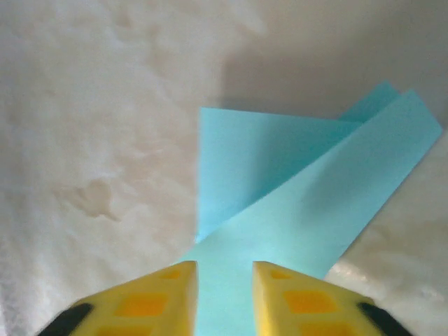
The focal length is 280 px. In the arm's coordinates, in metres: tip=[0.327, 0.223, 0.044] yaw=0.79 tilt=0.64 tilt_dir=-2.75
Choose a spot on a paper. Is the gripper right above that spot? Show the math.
Paper: pixel (299, 229)
Where the gripper would land: (255, 249)
Error right in the image ≈ 0.017 m
Error up in the image ≈ 0.013 m
Image right, in the arm's axes = (cos(yaw), sin(yaw)) = (cos(0.79), sin(0.79)) = (0.704, 0.710)
Image up, in the arm's axes = (-sin(yaw), cos(yaw)) = (-0.710, 0.704)
Move = error right × image right + error up × image up = 0.017 × (0.704, 0.710) + 0.013 × (-0.710, 0.704) = (0.003, 0.021) m
Target = tip + move = (0.327, 0.223) + (0.003, 0.021) = (0.330, 0.244) m
Distance to move = √(0.003² + 0.021²) = 0.021 m
Lined up (within 0.02 m)? 0.021 ≥ 0.02, so no
